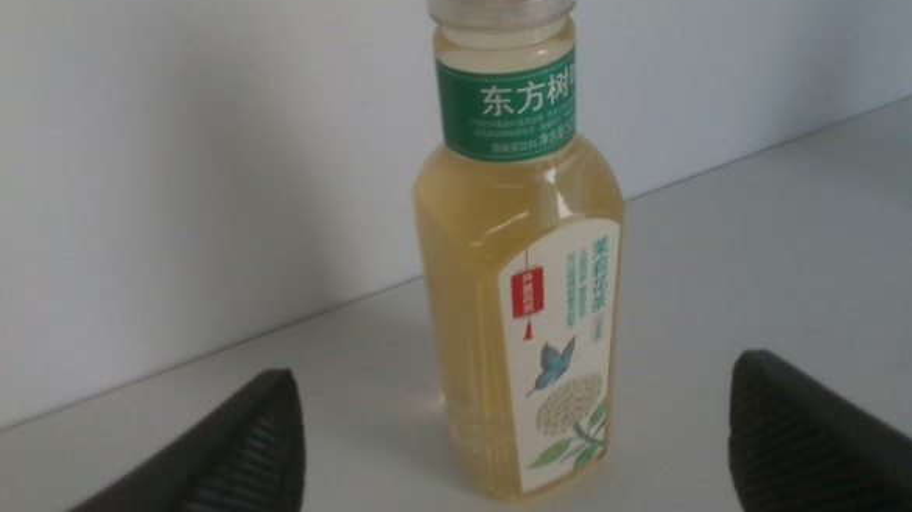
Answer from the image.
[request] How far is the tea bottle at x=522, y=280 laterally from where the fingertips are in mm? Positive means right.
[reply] 4
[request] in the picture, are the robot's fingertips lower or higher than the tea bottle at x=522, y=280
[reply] lower
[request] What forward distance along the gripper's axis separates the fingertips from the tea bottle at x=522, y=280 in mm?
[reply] 97
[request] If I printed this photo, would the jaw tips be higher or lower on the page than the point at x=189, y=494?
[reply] higher
